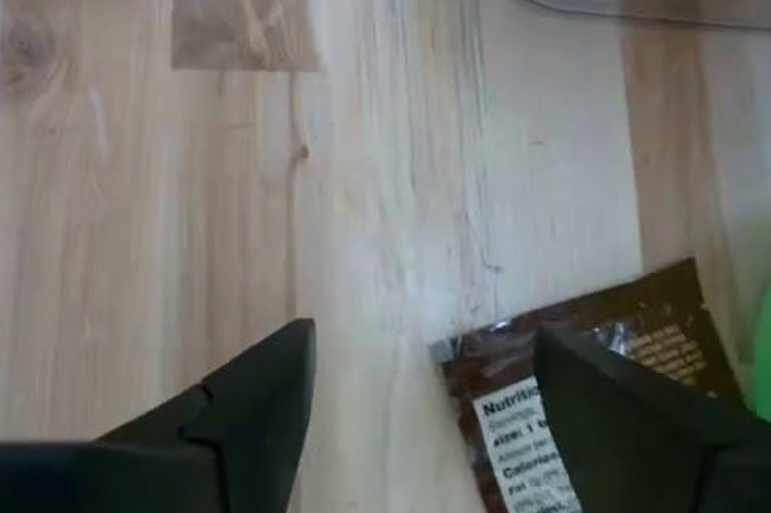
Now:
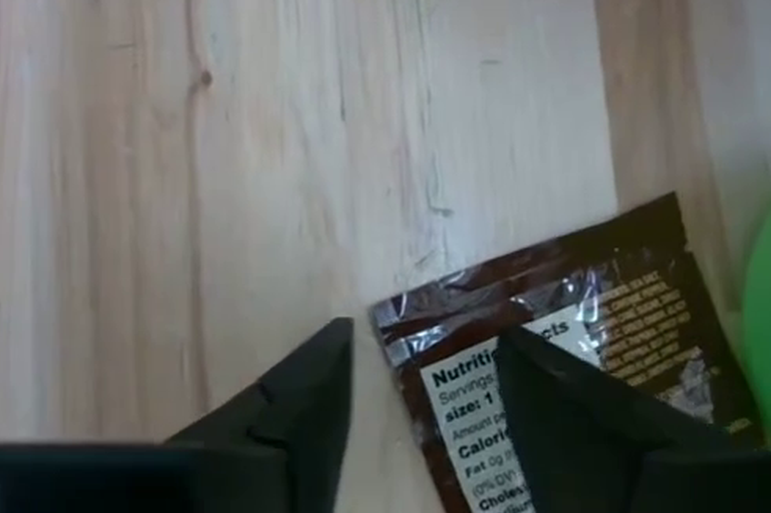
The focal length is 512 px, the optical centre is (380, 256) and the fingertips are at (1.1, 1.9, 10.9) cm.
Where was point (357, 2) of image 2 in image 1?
[427, 92]
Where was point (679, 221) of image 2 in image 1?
[696, 282]
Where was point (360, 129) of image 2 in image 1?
[427, 197]
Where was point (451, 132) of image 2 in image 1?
[502, 202]
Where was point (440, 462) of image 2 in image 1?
[487, 480]
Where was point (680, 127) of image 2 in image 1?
[698, 203]
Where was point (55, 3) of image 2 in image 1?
[188, 92]
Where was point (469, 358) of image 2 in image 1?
[514, 393]
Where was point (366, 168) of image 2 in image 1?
[432, 230]
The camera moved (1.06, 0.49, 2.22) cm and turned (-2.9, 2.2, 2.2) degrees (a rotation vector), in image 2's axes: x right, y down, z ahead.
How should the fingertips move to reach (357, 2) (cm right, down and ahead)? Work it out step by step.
In image 1: (427, 92)
Lens distortion: small
Corrected for the turn = (427, 92) rotated by (2.9, -2.2, -2.2) degrees = (401, 62)
Disparity in y = 62 − 2 = 60 px
Pixels from centre = 62 − 256 = -194 px
Depth = (focal length × move down − pixels from centre × move ahead) / disparity = (512 × 0.49 − (-194) × 2.22) / 60 = (250.88 − (-430.68)) / 60 = 681.56 / 60 = 11.4 cm
Right of the camera = (x − centre x) × depth / focal length = (357 − 380) × 11.4 / 512 = -0.5 cm
Down from the camera = (y − centre y) × depth / focal length = (2 − 256) × 11.4 / 512 = -5.7 cm
Offset = (right, down, depth) − fingertips = (-0.5, -5.7, 11.4) − (1.1, 1.9, 10.9) = (-1.6, -7.6, 0.5) cm
Between the fingers? no
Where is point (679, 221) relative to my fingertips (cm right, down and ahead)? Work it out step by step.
In image 1: (696, 282)
Lens distortion: small
Corrected for the turn = (696, 282) rotated by (2.9, -2.2, -2.2) degrees = (670, 244)
Disparity in y = 244 − 221 = 23 px
Pixels from centre = 244 − 256 = -12 px
Depth = (focal length × move down − pixels from centre × move ahead) / disparity = (512 × 0.49 − (-12) × 2.22) / 23 = (250.88 − (-26.64)) / 23 = 277.52 / 23 = 12.1 cm
Right of the camera = (x − centre x) × depth / focal length = (679 − 380) × 12.1 / 512 = 7.1 cm
Down from the camera = (y − centre y) × depth / focal length = (221 − 256) × 12.1 / 512 = -0.8 cm
Offset = (right, down, depth) − fingertips = (7.1, -0.8, 12.1) − (1.1, 1.9, 10.9) = (6.0, -2.7, 1.2) cm
Between the fingers? no
